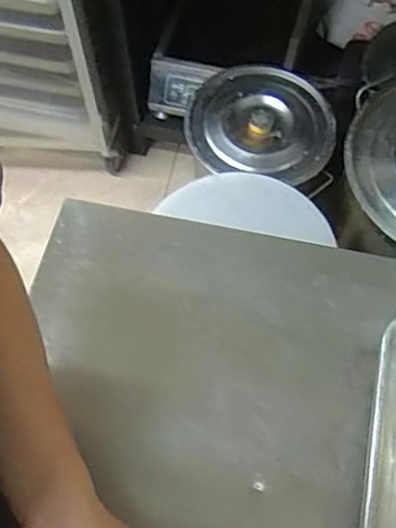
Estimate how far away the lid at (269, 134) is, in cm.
129.8
